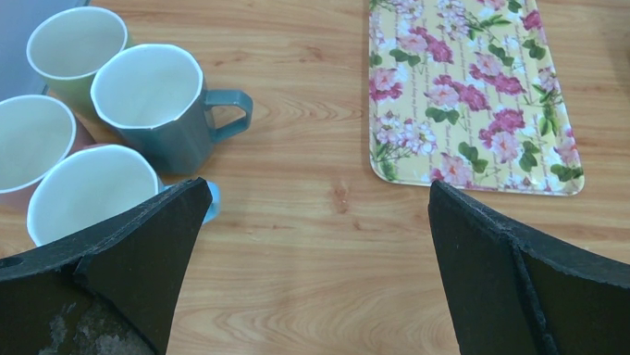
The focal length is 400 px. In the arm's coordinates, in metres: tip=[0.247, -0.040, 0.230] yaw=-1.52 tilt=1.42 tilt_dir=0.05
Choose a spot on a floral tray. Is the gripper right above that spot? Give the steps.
Floral tray: pixel (472, 128)
Where the gripper would land: (307, 295)
Gap right in the picture ≈ 0.173 m
Gap up in the picture ≈ 0.168 m
Picture right, in the arm's axes = (cos(yaw), sin(yaw)) = (cos(-1.52), sin(-1.52)) = (0.051, -0.999)
Picture up, in the arm's axes = (-sin(yaw), cos(yaw)) = (0.999, 0.051)
Move = gap right × picture right + gap up × picture up = 0.173 × (0.051, -0.999) + 0.168 × (0.999, 0.051) = (0.177, -0.164) m
Target = tip + move = (0.247, -0.040) + (0.177, -0.164) = (0.424, -0.204) m
Length of the move = √(0.177² + (-0.164)²) = 0.241 m
Lined up (within 0.02 m)? 0.241 ≥ 0.02, so no
